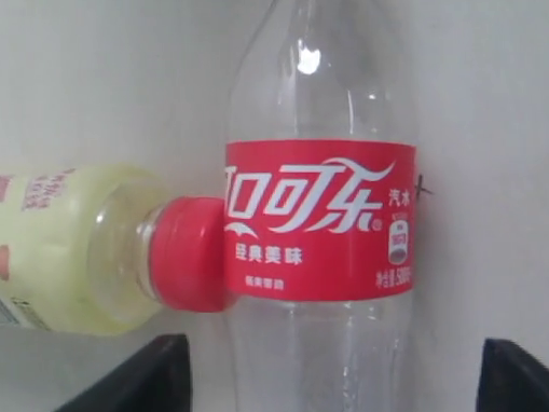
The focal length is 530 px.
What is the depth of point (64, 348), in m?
0.251
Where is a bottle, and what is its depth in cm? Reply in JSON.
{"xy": [320, 150], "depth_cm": 13.9}
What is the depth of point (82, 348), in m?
0.248
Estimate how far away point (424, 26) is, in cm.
19.4
